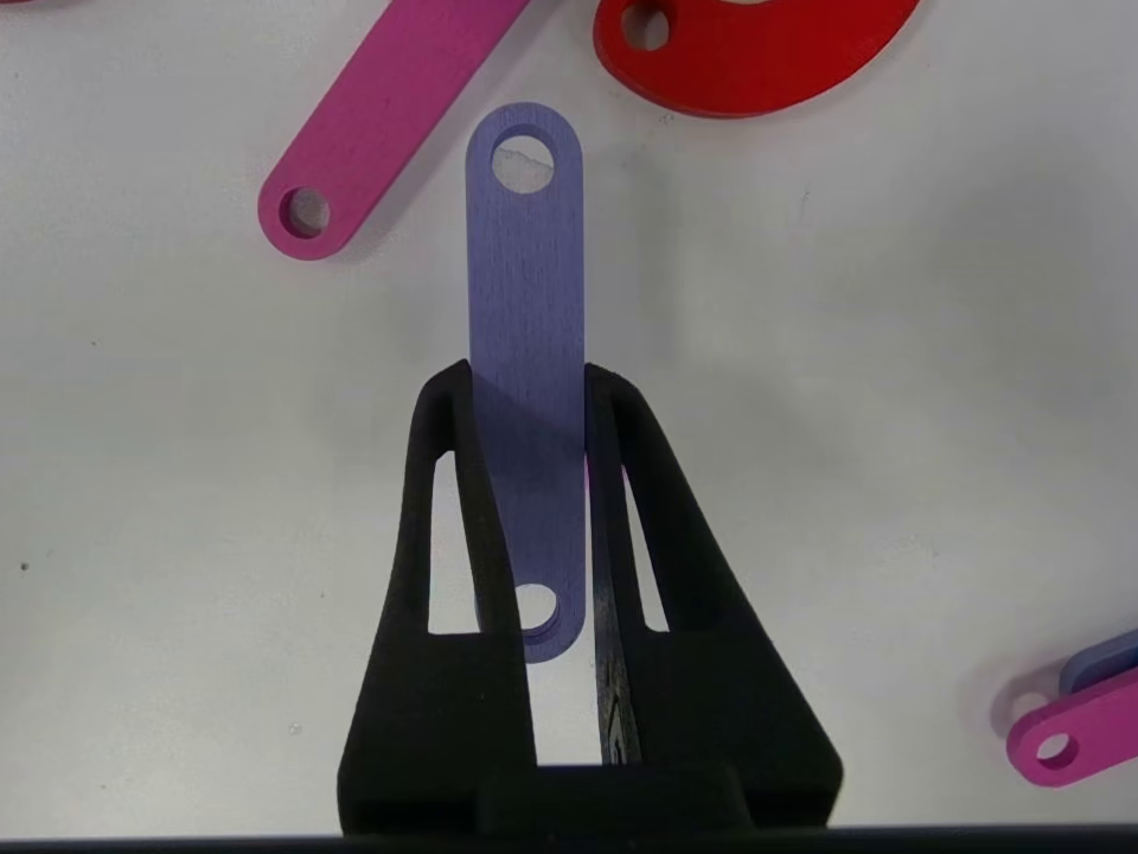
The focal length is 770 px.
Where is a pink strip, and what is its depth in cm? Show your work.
Position in the image: (434, 37)
Opposite edges: (339, 76), (423, 139)
Size in pixels = sqrt((423 - 339)^2 + (139 - 76)^2) = 105 px
Actual size: about 1.8 cm
Distance from the camera = focal length * actual size / size in pixels = 770 * 1.8 / 105 = 13.2 cm
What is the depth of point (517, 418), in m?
0.120
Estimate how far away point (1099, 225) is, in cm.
15.2
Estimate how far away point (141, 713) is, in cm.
17.4
